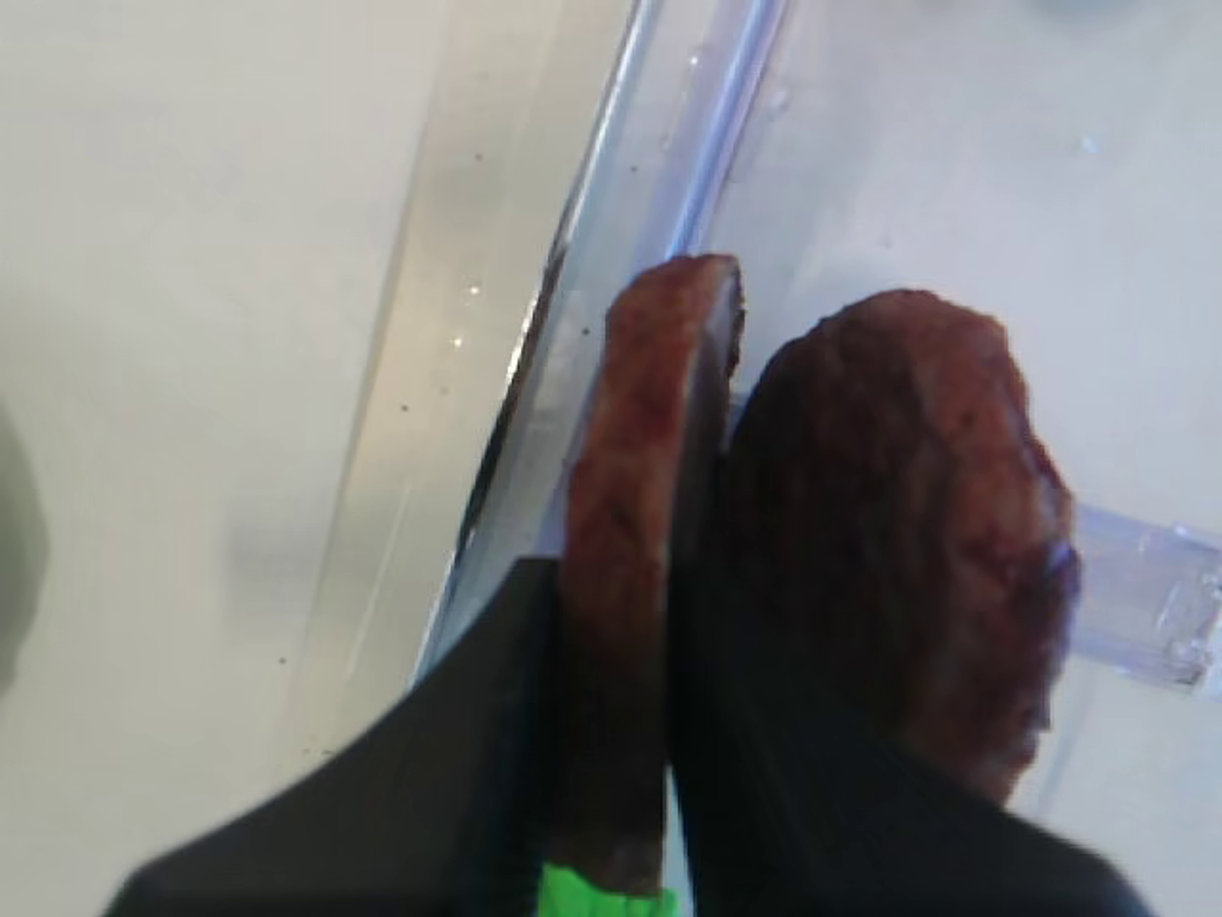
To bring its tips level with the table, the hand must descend 6.6 cm.
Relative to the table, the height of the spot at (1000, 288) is 0.0 cm.
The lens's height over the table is 17.8 cm.
